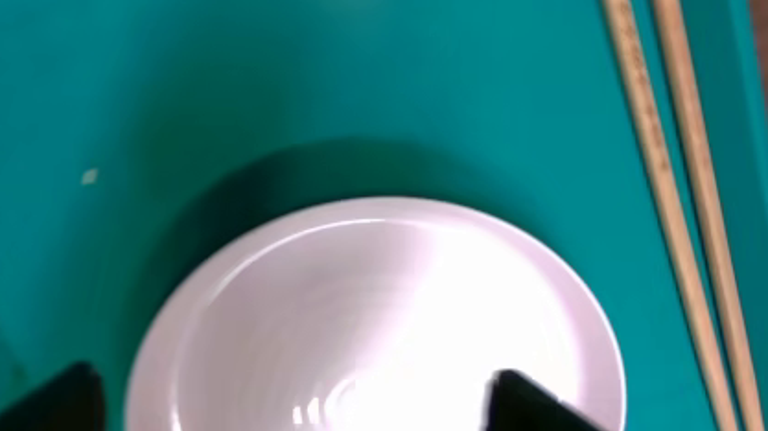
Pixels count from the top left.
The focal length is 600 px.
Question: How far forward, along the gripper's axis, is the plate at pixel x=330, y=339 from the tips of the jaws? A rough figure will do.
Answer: approx. 11 centimetres

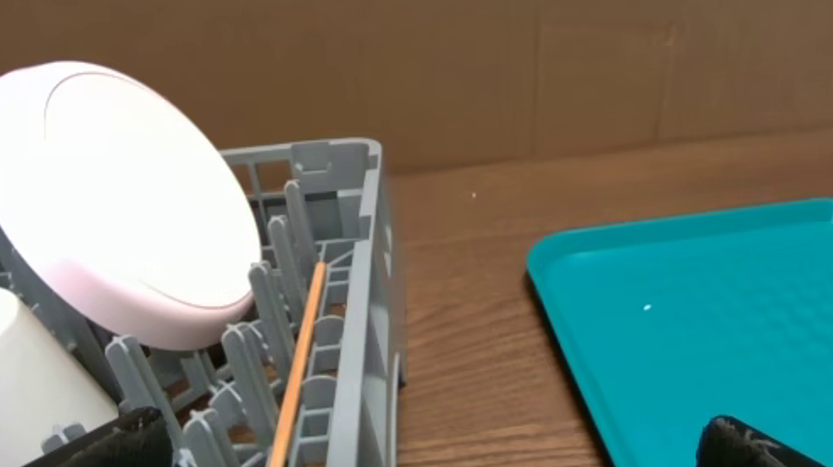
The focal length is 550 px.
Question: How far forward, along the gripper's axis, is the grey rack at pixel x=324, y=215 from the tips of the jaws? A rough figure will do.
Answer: approx. 34 centimetres

